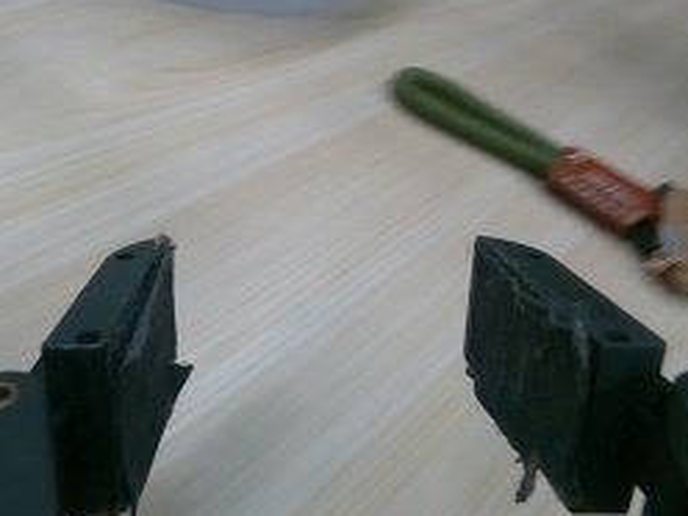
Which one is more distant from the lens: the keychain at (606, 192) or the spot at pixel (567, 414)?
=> The keychain at (606, 192)
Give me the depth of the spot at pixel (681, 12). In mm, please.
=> About 375 millimeters
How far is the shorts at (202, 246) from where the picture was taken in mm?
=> Not in the image
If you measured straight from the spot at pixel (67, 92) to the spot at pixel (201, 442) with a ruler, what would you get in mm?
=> About 124 millimeters
